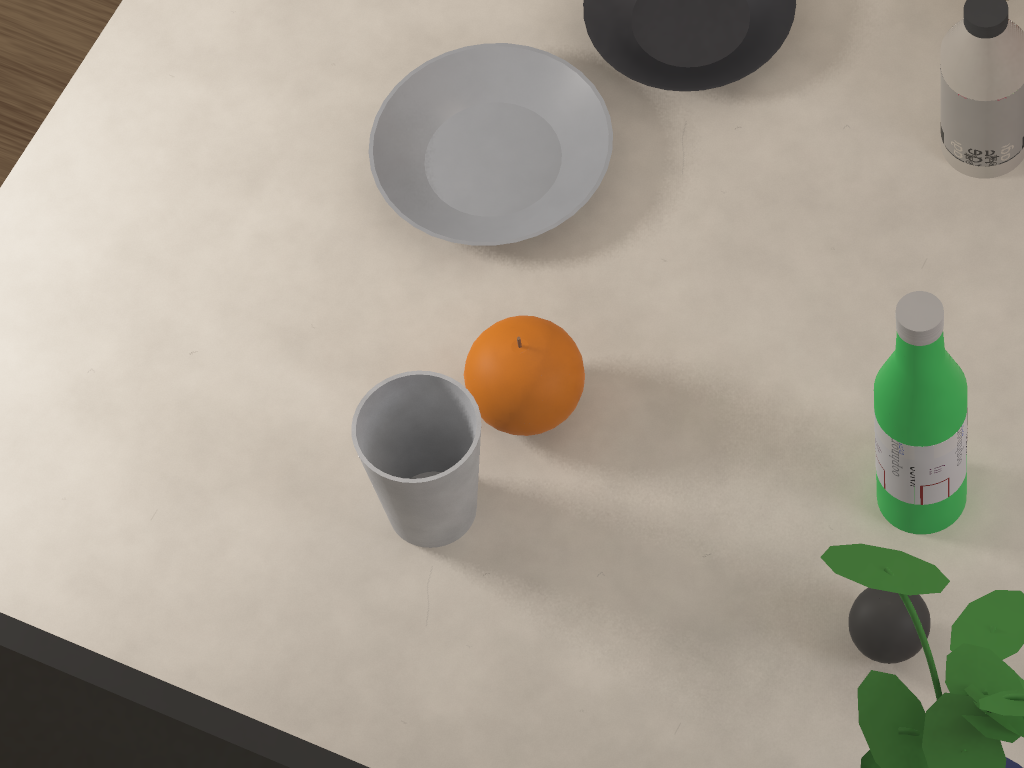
Operator: How much distance separates the camera from the plate at (490, 144)? Say it as you would aloud.
Robot: three hundred nineteen centimetres
Operator: Estimate how far from the lens the cup at (421, 454) is. Say it as you would aloud.
Robot: three hundred three centimetres
Operator: The ball at (886, 625) is how far from the camera? Say it as you would aloud.
Robot: two hundred ninety-one centimetres
Operator: How far from the camera would you say the bottle at (982, 91) is? Say it as you would aloud.
Robot: three hundred five centimetres
Operator: i need the depth for the spot at pixel (387, 746)
Say it as you would aloud.
Robot: two hundred ninety-five centimetres
Operator: Estimate the distance that separates the ball at (886, 625) and the cup at (421, 454). Say it as you would aloud.
Robot: thirty-five centimetres
Operator: What is the depth value of the spot at pixel (927, 448)? Say it as you would aloud.
Robot: two hundred ninety centimetres
Operator: Tell me whether the spot at pixel (122, 14) is closer to the camera than the spot at pixel (82, 690).
Robot: nope
